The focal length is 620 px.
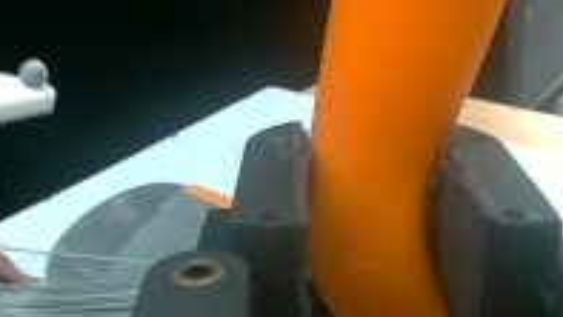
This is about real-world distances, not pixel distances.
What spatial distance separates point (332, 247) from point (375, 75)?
0.090 ft

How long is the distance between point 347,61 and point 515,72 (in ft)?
5.465

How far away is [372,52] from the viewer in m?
0.083

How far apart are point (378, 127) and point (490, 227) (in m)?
0.021

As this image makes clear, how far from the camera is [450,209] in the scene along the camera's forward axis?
87 mm

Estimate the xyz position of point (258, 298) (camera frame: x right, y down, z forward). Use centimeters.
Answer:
(-0.3, 1.7, 7.7)

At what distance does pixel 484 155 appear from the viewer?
0.090m

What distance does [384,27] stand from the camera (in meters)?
0.081

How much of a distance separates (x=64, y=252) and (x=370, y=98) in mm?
323

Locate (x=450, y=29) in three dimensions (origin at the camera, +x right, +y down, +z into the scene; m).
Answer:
(0.022, -0.017, 0.081)

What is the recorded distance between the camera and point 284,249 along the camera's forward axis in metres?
0.075

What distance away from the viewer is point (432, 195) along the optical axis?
3.67 inches

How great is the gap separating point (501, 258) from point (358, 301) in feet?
0.093

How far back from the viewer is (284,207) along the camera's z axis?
3.11 inches

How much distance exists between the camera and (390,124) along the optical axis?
3.37 inches

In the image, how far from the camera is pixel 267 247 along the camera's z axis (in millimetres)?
75

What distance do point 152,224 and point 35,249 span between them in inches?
3.09

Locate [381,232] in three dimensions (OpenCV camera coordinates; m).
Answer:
(0.015, 0.011, 0.092)
